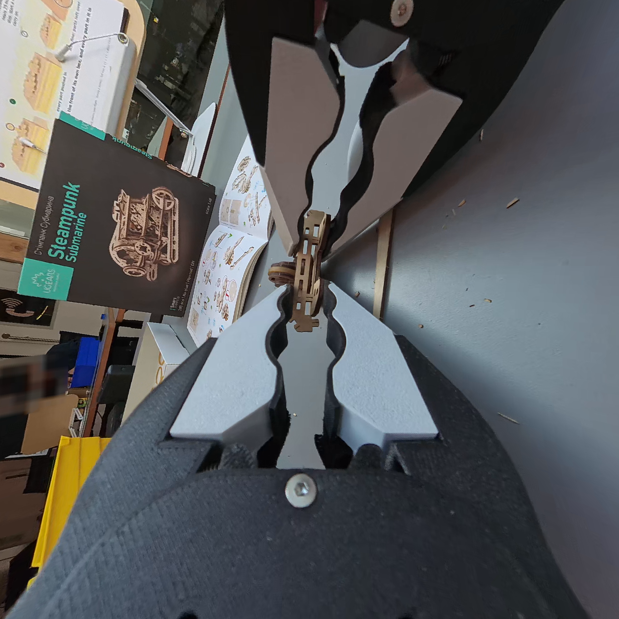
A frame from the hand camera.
In terms of distance from the camera, by what margin does pixel <299, 454> exceed pixel <475, 274>? Use cm. Answer in a sentence. Answer: My estimate is 5.5 centimeters.
Compare the depth of pixel <271, 450> and pixel <236, 63>. Which is farther? Answer in a sentence. Answer: That would be pixel <271, 450>.
Is pixel <87, 549> nearer to the point the photo was taken from than pixel <555, 210>? (Y/N) Answer: Y
Estimate depth: pixel <538, 355>. Use cm. Tell me briefly. Answer: Close to 8.7 centimeters.
What's the length of the vector from pixel <475, 274> to pixel <271, 450>? Use cm. Answer in a sentence. Answer: They're about 15.9 centimeters apart.
